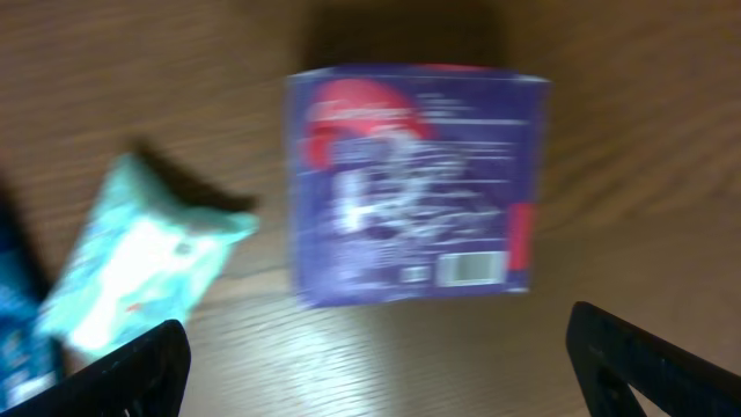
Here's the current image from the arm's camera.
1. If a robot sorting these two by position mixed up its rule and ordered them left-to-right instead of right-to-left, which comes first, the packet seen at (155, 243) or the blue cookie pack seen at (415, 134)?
The packet
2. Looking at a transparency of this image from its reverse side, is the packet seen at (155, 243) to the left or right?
Right
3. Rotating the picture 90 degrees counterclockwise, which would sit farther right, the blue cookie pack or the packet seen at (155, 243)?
The packet
